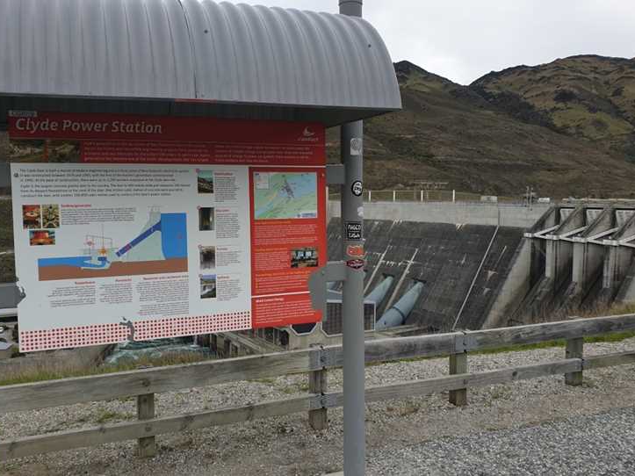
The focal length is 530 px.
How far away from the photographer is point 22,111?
329 centimetres

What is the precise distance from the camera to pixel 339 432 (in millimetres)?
5443

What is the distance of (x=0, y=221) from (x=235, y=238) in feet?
212

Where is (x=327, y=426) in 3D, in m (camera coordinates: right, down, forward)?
(0.10, 1.97, 5.52)

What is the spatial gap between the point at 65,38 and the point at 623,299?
81.6 ft

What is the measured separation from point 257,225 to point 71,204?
1302mm

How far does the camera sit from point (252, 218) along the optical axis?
397 cm

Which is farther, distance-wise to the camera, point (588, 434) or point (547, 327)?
point (547, 327)

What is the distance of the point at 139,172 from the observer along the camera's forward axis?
11.7 ft

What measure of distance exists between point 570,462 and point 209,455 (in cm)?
327

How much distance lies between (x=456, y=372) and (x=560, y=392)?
5.23ft

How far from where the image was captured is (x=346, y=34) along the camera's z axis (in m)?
3.72

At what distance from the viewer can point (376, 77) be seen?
371 cm

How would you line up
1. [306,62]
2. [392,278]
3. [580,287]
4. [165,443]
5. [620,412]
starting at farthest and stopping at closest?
[392,278], [580,287], [620,412], [165,443], [306,62]

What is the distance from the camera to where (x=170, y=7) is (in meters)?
3.29

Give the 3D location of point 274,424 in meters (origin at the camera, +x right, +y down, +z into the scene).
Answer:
(-0.46, 1.99, 5.62)

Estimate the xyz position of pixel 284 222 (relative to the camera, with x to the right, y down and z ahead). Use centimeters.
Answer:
(-26, -12, 408)

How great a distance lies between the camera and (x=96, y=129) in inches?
135

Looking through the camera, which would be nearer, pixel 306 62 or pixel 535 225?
pixel 306 62

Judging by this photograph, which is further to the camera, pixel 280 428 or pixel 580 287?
pixel 580 287

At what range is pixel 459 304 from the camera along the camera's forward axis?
31.4 m

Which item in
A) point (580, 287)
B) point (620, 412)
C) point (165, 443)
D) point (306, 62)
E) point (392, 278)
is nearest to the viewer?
point (306, 62)

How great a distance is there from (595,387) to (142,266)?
598 cm
